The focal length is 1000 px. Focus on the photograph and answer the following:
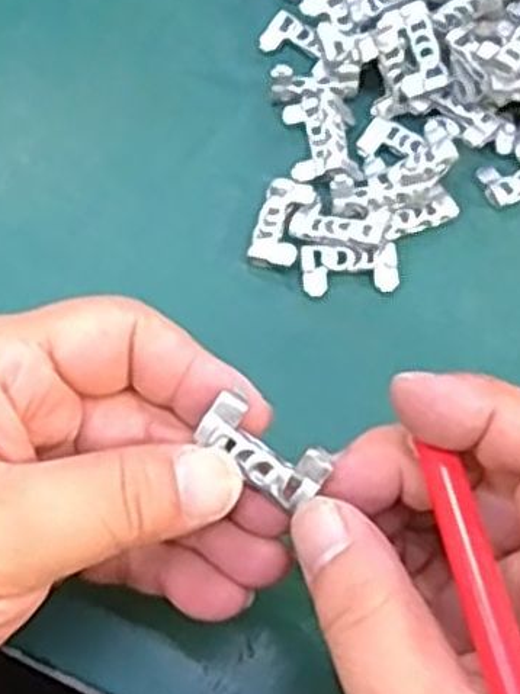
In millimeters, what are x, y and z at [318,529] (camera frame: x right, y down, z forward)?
(13, 39, 218)

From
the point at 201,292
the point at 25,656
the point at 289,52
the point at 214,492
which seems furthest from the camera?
the point at 289,52

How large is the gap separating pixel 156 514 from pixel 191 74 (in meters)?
0.183

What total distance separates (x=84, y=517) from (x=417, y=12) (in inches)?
8.14

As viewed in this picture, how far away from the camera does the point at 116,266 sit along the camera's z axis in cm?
31.4

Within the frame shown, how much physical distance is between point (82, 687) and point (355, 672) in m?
0.098

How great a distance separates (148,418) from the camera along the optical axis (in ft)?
0.769

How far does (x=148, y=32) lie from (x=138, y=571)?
0.648 feet

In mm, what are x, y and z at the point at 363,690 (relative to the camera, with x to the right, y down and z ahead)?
(20, 66, 200)

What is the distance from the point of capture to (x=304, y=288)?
31.1 centimetres

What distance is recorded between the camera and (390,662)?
200 mm

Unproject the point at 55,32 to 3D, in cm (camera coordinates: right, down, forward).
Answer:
(-7.3, -11.3, 34.8)

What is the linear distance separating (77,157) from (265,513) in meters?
0.153

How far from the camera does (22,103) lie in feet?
1.100

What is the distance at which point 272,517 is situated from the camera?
0.231 metres

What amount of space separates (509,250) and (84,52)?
0.533 ft

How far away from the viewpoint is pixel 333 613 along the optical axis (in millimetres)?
209

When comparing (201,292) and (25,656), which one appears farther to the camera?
(201,292)

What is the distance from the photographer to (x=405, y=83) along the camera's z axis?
0.326 m

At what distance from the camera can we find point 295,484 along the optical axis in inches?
8.84

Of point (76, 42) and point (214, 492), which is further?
point (76, 42)

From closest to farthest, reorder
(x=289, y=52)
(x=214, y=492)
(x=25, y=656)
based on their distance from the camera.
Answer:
(x=214, y=492), (x=25, y=656), (x=289, y=52)

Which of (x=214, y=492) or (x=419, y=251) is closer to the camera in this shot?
(x=214, y=492)
